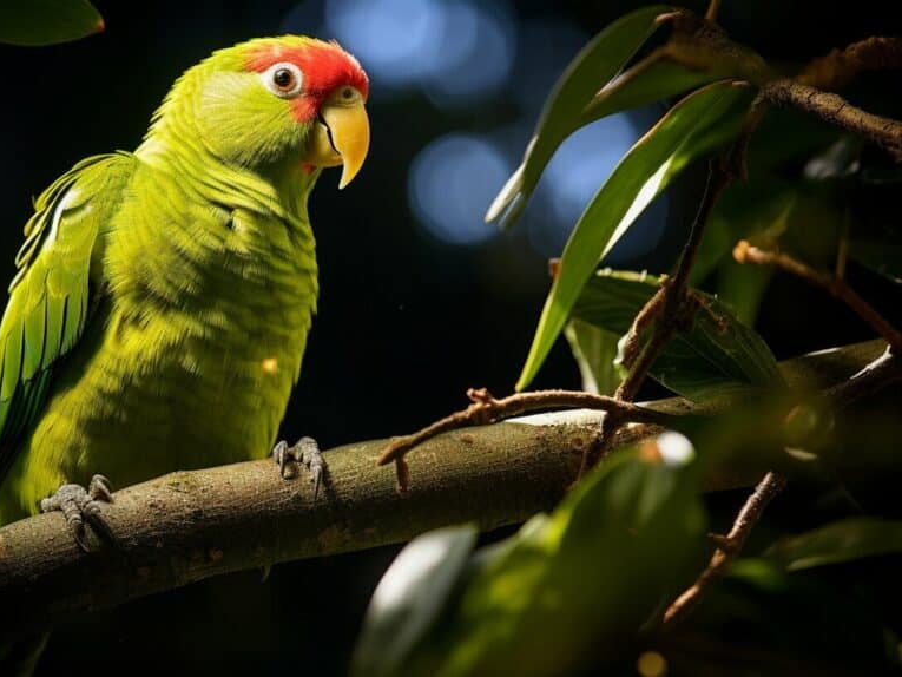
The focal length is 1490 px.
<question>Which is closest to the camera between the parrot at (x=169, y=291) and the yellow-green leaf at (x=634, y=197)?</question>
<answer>the yellow-green leaf</answer>
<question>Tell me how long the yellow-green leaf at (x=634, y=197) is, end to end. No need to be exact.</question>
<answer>approx. 13 cm</answer>
